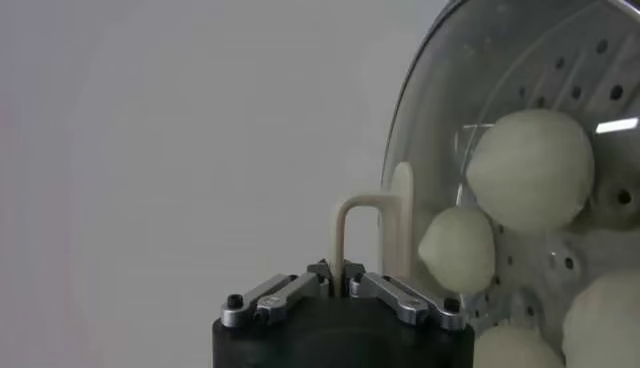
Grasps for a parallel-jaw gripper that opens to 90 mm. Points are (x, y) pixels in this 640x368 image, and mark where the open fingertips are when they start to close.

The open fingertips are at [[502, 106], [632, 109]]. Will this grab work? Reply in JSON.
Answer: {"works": false, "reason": "slips"}

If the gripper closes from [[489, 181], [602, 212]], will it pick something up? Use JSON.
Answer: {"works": true}

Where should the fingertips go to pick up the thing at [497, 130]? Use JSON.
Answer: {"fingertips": [[525, 239], [546, 96]]}

